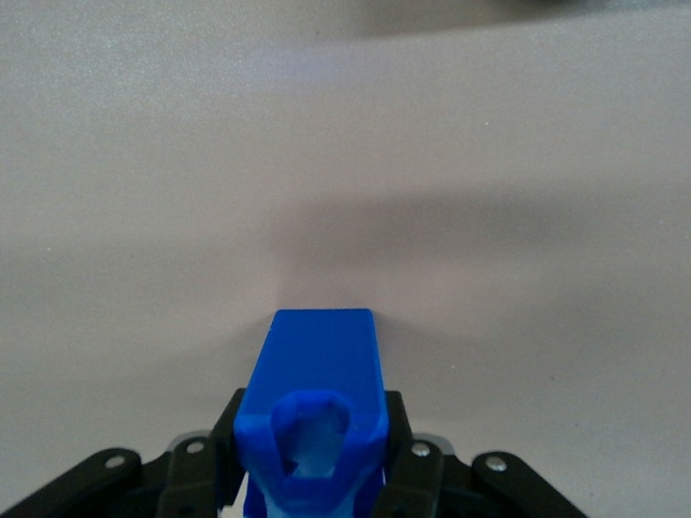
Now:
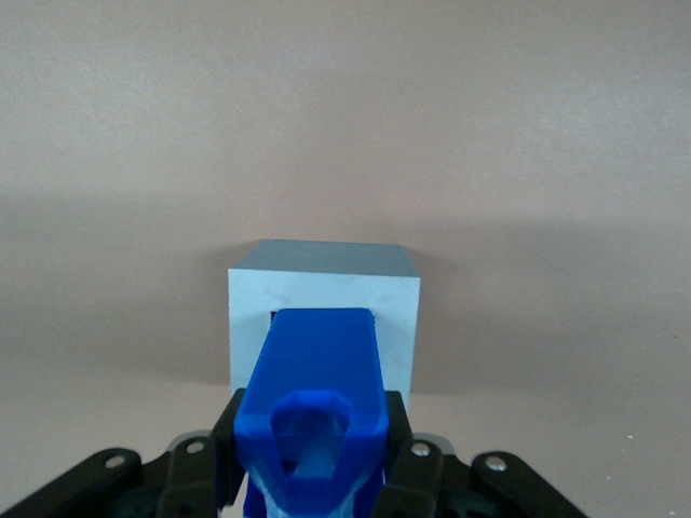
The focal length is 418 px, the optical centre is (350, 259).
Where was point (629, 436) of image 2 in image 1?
out of view
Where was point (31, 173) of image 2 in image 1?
out of view
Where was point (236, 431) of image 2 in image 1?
on the gripper
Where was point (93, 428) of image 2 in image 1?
[171, 165]
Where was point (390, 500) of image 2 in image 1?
on the gripper
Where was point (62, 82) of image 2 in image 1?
out of view
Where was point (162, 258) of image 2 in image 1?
out of view
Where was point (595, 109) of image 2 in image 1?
out of view
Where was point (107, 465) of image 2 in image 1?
on the gripper
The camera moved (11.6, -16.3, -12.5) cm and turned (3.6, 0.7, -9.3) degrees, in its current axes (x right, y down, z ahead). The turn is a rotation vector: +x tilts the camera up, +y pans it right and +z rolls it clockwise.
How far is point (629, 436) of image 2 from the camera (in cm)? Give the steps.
Match in image 1: out of view, so can't triangulate
Depth ≈ 30.3 cm
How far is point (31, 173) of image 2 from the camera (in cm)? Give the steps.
Match in image 1: out of view, so can't triangulate
Depth ≈ 25.7 cm
